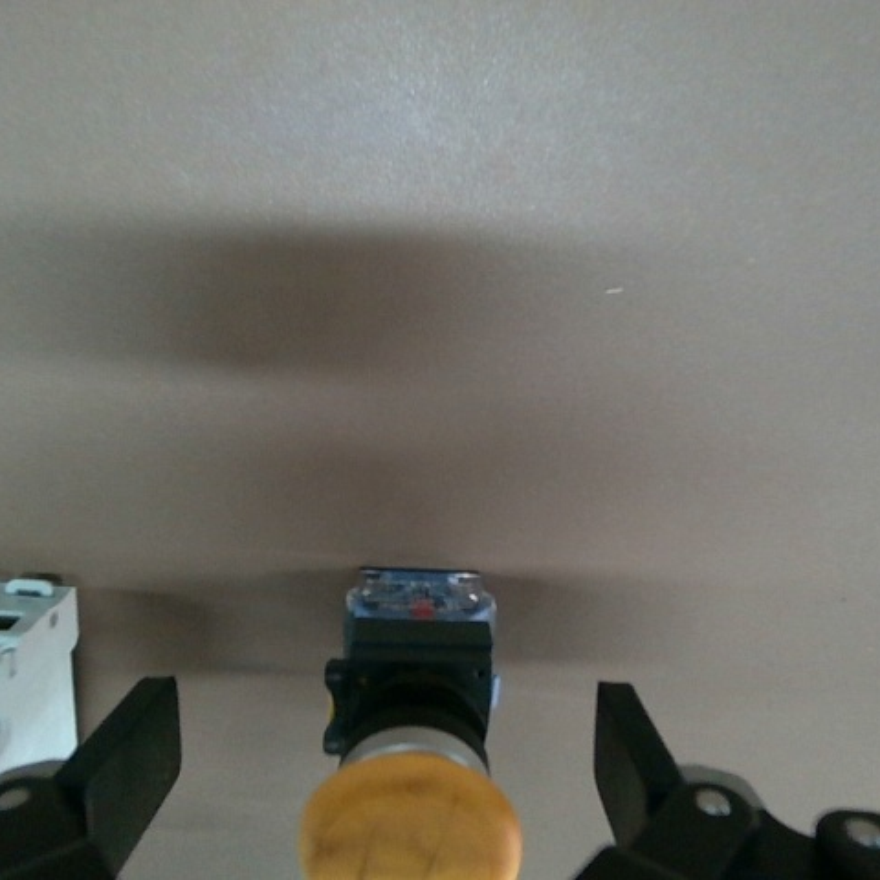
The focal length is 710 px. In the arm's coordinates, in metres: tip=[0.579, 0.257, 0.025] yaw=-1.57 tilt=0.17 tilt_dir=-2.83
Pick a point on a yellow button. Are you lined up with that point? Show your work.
Yellow button: pixel (411, 809)
Where the gripper would land: (394, 631)
Gap right in the image ≈ 0.003 m
Gap up in the image ≈ 0.013 m (measured parallel to the ground, though from here the point appears below the landing spot)
Image right, in the arm's axes = (cos(yaw), sin(yaw)) = (cos(-1.57), sin(-1.57)) = (0.001, -1.000)
Image up, in the arm's axes = (-sin(yaw), cos(yaw)) = (1.000, 0.001)
Move = gap right · image right + gap up · image up = 0.003 · (0.001, -1.000) + 0.013 · (1.000, 0.001) = (0.013, -0.003) m
Goal = tip + move = (0.579, 0.257) + (0.013, -0.003) = (0.592, 0.254) m
Length of the move = √(0.013² + (-0.003)²) = 0.013 m
Lined up (within 0.02 m)? 0.013 < 0.02, so yes
